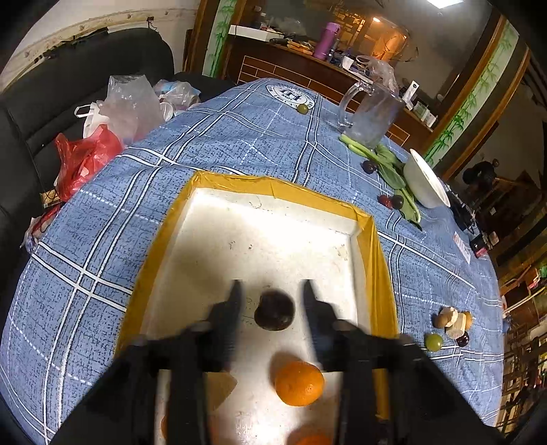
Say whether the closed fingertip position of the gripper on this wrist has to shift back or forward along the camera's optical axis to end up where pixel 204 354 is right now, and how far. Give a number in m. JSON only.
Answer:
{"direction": "back", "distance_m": 0.064}

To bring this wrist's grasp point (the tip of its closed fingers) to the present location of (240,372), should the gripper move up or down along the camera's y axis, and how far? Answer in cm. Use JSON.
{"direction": "down", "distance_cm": 7.0}

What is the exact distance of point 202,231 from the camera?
18.2cm

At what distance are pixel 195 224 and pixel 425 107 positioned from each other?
1.198m

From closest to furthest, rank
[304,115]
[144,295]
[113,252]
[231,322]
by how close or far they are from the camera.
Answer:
[231,322]
[144,295]
[113,252]
[304,115]

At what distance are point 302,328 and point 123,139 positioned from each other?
0.608 metres

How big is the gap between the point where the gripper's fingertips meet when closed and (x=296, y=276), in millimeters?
63

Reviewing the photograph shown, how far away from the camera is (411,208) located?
336mm

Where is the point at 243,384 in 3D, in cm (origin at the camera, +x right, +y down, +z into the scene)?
(-2.1, 11.3, 12.4)

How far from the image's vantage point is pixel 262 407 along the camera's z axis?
11.6 centimetres

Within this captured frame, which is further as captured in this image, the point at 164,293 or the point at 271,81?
the point at 271,81

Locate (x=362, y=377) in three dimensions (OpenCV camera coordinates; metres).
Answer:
(0.029, 0.046, 0.050)

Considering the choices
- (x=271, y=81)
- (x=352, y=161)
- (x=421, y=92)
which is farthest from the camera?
(x=421, y=92)

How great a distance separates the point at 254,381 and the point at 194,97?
3.180ft

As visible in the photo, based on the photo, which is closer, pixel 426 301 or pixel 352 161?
pixel 426 301

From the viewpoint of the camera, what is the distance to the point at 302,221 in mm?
210

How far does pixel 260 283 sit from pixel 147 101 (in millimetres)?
582

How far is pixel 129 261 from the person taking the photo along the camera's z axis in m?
0.143

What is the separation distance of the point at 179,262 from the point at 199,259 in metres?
0.017

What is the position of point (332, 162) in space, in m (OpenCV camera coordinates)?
(0.096, -0.110, 0.319)

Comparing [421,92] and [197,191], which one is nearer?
[197,191]

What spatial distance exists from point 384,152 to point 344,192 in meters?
0.238

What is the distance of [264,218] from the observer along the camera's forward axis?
208 mm

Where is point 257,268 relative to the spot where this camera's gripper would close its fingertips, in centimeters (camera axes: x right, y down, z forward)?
(-1.3, -0.2, 5.1)

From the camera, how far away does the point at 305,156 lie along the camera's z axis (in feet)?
0.969

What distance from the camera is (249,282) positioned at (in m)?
0.173

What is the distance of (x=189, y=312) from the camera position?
0.468ft
